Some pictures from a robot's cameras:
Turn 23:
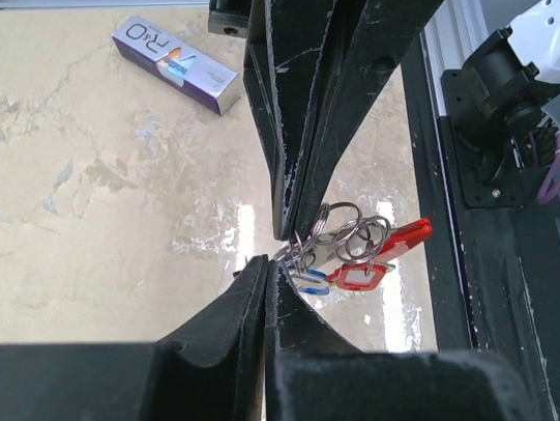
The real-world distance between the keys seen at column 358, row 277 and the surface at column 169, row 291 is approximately 31.2 centimetres.
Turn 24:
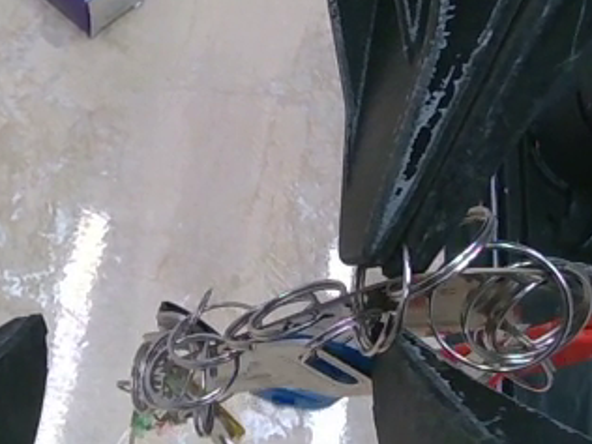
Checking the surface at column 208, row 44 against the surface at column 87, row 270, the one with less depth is the surface at column 87, row 270.
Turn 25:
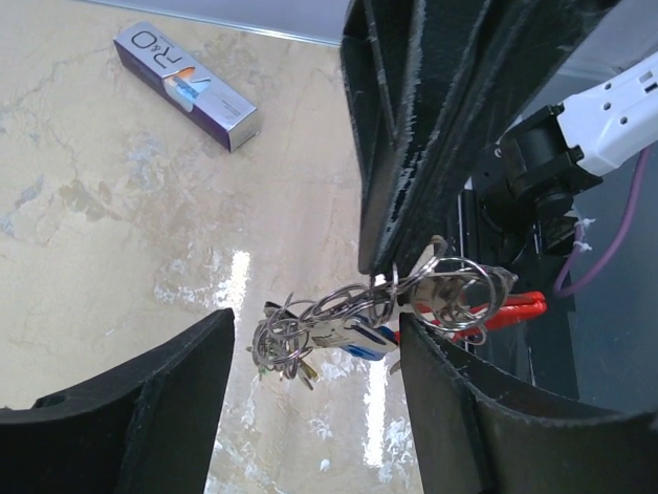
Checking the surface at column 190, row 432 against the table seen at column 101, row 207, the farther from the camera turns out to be the table seen at column 101, row 207.
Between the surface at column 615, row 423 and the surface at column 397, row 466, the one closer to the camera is the surface at column 615, row 423.
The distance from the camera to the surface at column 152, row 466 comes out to 8.3 centimetres.
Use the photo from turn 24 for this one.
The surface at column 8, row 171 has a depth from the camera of 43.6 centimetres.
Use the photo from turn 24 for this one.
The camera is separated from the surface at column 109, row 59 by 47.9 centimetres.
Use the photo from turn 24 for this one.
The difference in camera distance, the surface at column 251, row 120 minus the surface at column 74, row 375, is 8.4 centimetres.
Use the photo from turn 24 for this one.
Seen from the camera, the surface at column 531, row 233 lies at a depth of 47.8 centimetres.
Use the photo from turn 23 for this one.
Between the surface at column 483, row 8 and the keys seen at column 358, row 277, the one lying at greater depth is the surface at column 483, row 8.
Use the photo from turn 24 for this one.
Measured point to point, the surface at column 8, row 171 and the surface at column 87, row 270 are 8.1 centimetres apart.
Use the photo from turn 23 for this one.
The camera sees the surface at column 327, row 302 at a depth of 44.5 centimetres.
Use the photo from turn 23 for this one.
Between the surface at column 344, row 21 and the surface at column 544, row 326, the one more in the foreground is the surface at column 344, row 21.
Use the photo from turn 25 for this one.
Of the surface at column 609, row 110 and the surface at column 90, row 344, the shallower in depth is the surface at column 609, row 110.
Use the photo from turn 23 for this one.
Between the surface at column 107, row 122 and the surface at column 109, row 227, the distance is 15.0 centimetres.
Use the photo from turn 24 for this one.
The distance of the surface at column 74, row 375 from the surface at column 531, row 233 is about 29.5 centimetres.
